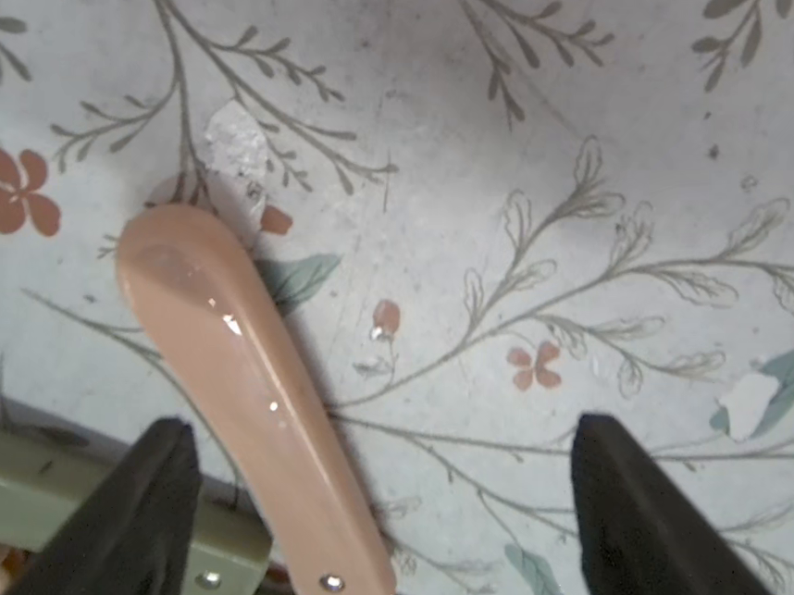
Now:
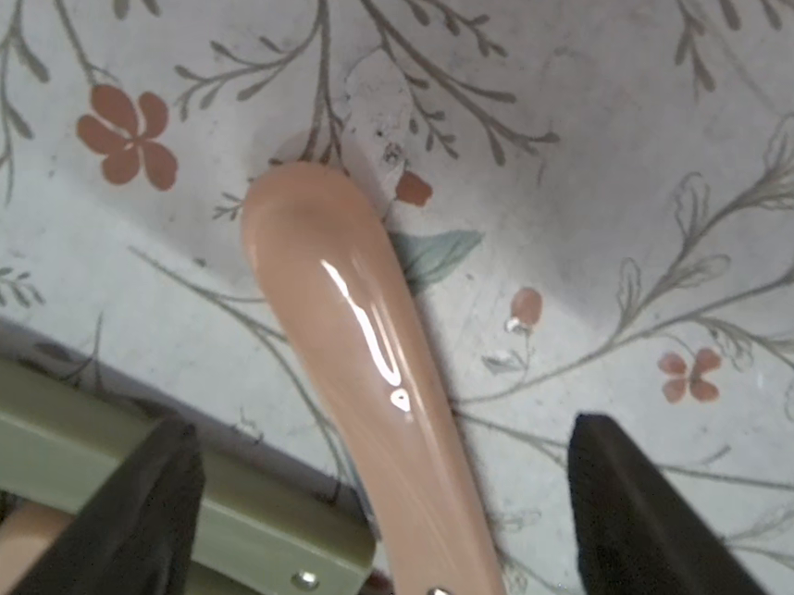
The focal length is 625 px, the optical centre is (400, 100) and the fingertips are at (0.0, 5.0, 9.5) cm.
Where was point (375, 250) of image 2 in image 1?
[243, 277]
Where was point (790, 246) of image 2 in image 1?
[605, 248]
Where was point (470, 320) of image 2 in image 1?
[339, 332]
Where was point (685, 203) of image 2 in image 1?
[512, 217]
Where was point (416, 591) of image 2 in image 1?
[311, 580]
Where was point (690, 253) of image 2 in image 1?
[522, 259]
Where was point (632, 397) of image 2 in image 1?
[488, 389]
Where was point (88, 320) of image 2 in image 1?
out of view
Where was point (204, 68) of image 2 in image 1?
[77, 125]
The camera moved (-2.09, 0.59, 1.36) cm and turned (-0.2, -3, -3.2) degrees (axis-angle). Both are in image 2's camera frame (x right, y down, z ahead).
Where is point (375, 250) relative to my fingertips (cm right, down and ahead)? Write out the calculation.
Same point in image 1: (243, 277)
Lens distortion: small
With the camera's turn undone = (243, 277) rotated by (0.2, 3, 3.2) degrees = (268, 265)
Parallax in x = 268 - 375 = -107 px
Pixels from centre = 268 - 400 = -132 px
Depth = (focal length × move right - pixels from centre × move ahead) / parallax = (625 × (-2.09) - (-132) × 1.36) / (-107) = (-1306.25 - (-179.52)) / (-107) = -1126.73 / (-107) = 10.5 cm
Right of the camera = (x - centre x) × depth / focal length = (375 - 400) × 10.5 / 625 = -0.4 cm
Down from the camera = (y - centre y) × depth / focal length = (250 - 100) × 10.5 / 625 = 2.5 cm
Offset = (right, down, depth) - fingertips = (-0.4, 2.5, 10.5) - (0.0, 5.0, 9.5) = (-0.4, -2.5, 1.0) cm
Between the fingers? no
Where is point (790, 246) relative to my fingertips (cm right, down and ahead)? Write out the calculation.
Same point in image 1: (605, 248)
Lens distortion: small
With the camera's turn undone = (605, 248) rotated by (0.2, 3, 3.2) degrees = (633, 261)
Parallax in x = 633 - 790 = -157 px
Pixels from centre = 633 - 400 = 233 px
Depth = (focal length × move right - pixels from centre × move ahead) / parallax = (625 × (-2.09) - 233 × 1.36) / (-157) = (-1306.25 - 316.88) / (-157) = -1623.13 / (-157) = 10.3 cm
Right of the camera = (x - centre x) × depth / focal length = (790 - 400) × 10.3 / 625 = 6.4 cm
Down from the camera = (y - centre y) × depth / focal length = (246 - 100) × 10.3 / 625 = 2.4 cm
Offset = (right, down, depth) - fingertips = (6.4, 2.4, 10.3) - (0.0, 5.0, 9.5) = (6.4, -2.6, 0.8) cm
Between the fingers? no
